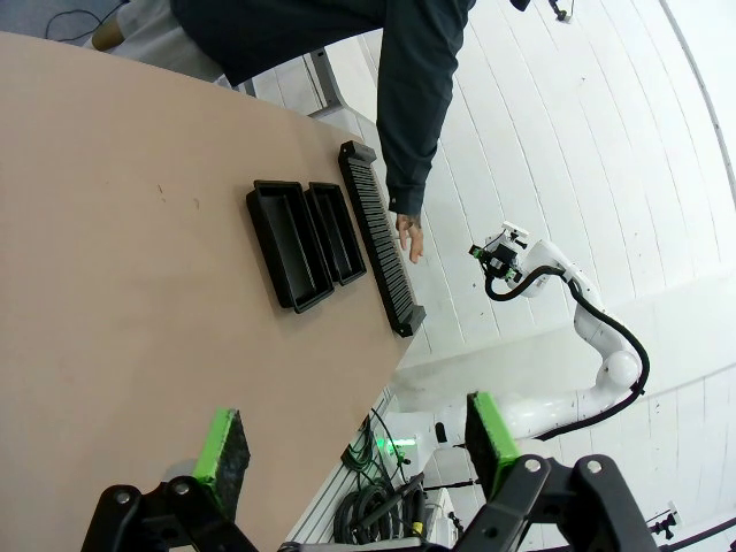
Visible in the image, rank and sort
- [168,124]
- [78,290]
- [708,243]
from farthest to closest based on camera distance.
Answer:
1. [708,243]
2. [168,124]
3. [78,290]

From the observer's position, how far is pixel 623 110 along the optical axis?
1717mm

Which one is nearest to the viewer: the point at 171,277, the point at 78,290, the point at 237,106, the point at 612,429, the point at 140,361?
the point at 78,290

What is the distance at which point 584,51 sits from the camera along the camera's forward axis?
1724 mm

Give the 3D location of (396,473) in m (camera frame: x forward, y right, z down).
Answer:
(1.060, 0.078, 0.525)

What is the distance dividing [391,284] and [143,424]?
2.416 feet

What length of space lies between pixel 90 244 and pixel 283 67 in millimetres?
2369

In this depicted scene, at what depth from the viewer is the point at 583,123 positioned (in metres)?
1.805

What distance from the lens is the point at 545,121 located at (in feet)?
6.122

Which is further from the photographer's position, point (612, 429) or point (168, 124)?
point (612, 429)

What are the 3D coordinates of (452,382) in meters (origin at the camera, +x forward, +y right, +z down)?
(2.173, 0.457, 0.543)

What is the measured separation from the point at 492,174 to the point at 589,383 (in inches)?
47.31

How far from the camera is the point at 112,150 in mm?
343

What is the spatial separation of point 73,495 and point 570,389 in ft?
7.230

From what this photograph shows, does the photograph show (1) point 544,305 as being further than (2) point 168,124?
Yes

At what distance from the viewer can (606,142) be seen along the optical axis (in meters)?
1.779

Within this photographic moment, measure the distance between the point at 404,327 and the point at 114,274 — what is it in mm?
738

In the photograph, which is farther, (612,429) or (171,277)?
(612,429)

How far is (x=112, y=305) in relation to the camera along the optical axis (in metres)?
0.312

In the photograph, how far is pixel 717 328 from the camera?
1644mm

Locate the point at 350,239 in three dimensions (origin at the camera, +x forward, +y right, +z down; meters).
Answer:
(0.824, -0.035, -0.083)

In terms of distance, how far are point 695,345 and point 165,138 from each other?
2396 mm

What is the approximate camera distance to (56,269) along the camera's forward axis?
265 mm
